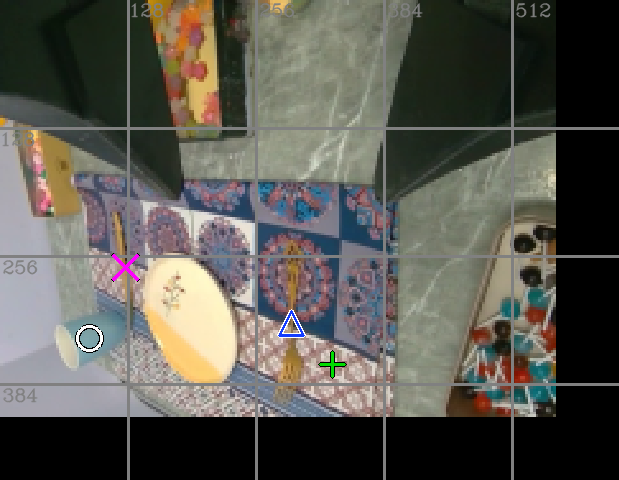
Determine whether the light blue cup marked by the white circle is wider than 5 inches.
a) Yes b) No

b

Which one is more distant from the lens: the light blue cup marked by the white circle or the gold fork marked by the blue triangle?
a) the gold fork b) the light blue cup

b

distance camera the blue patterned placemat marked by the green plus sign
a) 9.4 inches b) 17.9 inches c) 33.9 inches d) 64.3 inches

b

